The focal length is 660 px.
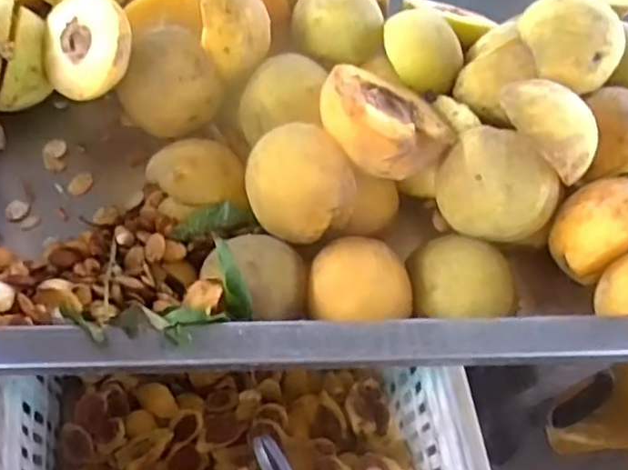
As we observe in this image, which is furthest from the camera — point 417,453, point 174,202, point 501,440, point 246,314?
point 501,440

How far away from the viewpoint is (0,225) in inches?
15.74

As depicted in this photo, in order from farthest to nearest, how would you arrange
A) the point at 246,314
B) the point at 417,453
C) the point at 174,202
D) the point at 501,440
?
the point at 501,440, the point at 417,453, the point at 174,202, the point at 246,314

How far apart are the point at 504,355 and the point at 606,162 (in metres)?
0.142

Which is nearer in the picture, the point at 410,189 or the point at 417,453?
the point at 410,189

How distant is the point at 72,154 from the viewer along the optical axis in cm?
42.7

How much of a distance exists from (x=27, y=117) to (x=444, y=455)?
0.396 metres

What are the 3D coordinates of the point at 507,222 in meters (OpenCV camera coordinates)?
(0.106, -0.007, 0.371)

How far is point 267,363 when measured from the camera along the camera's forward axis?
1.068 ft

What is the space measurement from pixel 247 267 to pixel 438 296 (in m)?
0.111

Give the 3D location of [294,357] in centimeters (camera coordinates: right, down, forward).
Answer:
(-1.0, 6.1, 32.6)

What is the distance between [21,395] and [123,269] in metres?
0.218

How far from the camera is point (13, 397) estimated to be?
0.489m

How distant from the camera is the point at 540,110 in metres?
0.362

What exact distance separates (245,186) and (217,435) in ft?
1.059

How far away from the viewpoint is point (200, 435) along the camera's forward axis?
616 millimetres

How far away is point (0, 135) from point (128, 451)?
1.075 ft

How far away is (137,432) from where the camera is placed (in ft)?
2.038

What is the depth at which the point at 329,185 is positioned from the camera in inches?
14.24

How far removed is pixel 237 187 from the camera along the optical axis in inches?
15.44

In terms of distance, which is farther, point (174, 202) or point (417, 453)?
point (417, 453)

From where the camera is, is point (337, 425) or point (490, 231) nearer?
point (490, 231)

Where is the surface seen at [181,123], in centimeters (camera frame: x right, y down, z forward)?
(-8.3, -7.0, 41.1)
